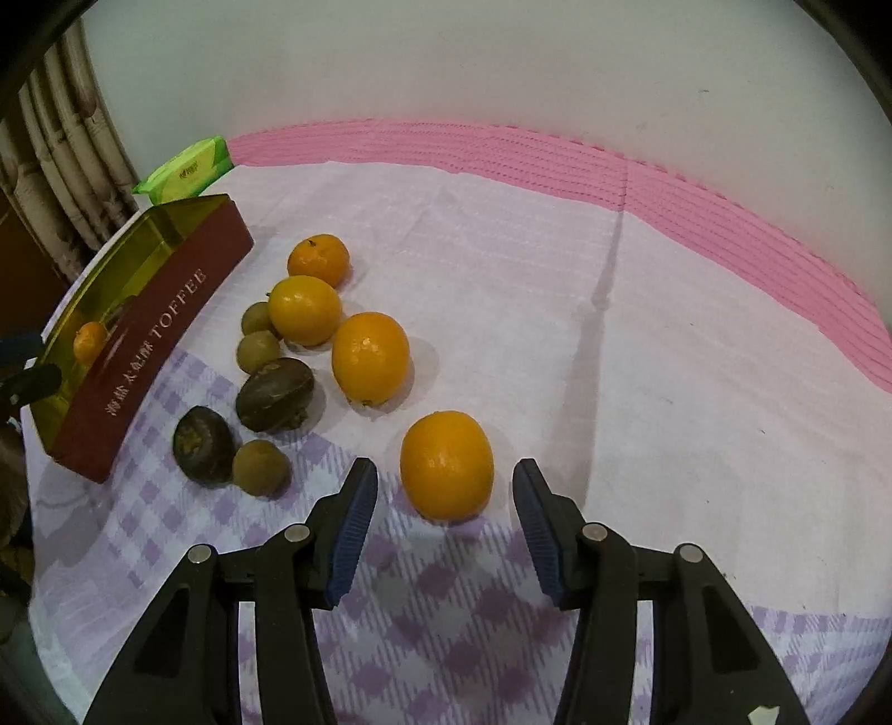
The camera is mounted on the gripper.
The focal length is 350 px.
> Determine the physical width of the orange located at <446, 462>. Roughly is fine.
About 3 centimetres
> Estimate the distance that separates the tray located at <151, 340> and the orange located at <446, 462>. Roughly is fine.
About 21 centimetres
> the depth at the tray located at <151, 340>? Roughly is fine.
About 17 centimetres
